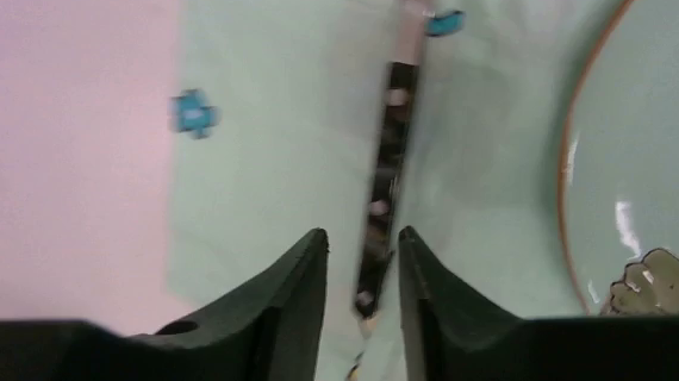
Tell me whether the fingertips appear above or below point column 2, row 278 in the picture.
above
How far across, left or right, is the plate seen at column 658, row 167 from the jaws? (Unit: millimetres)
95 millimetres to the right
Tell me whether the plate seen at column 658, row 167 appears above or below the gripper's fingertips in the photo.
above
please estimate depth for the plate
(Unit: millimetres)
150 millimetres
